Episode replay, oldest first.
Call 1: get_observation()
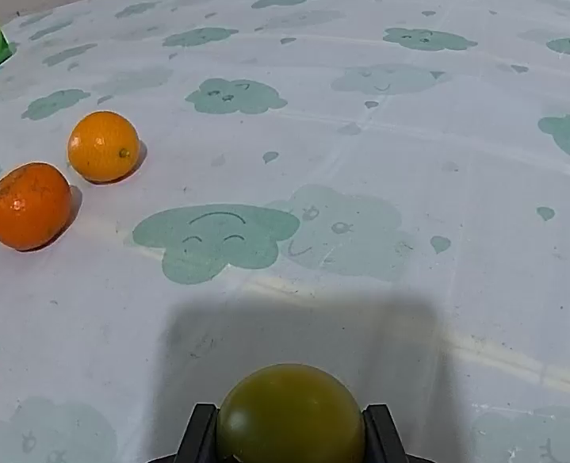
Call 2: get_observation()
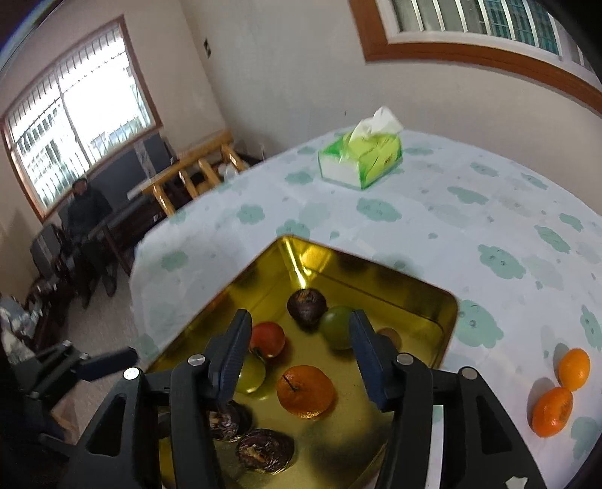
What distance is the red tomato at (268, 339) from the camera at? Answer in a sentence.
Its depth is about 0.175 m.
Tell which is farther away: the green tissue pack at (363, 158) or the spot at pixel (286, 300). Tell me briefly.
The green tissue pack at (363, 158), I'd say.
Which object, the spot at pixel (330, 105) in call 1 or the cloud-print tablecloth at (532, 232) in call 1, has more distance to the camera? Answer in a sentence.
The spot at pixel (330, 105) in call 1 is the more distant one.
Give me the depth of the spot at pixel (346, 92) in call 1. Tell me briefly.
Maybe 0.264 m.
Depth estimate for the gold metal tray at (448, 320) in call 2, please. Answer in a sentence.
The camera is 0.144 m from the gold metal tray at (448, 320) in call 2.
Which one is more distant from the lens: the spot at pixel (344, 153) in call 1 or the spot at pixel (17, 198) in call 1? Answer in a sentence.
I think the spot at pixel (344, 153) in call 1.
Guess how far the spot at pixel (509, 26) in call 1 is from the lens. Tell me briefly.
Approximately 0.324 m.
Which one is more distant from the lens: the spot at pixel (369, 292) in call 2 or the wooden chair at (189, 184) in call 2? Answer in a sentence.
The wooden chair at (189, 184) in call 2 is the farther one.
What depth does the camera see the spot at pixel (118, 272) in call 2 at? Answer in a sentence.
I'd estimate 1.607 m.
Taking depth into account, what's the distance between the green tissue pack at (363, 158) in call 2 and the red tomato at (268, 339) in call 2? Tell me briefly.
~0.283 m
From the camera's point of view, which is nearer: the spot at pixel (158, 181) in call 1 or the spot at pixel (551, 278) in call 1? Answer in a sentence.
That would be the spot at pixel (551, 278) in call 1.
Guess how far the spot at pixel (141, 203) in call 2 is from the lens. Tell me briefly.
Around 1.623 m.
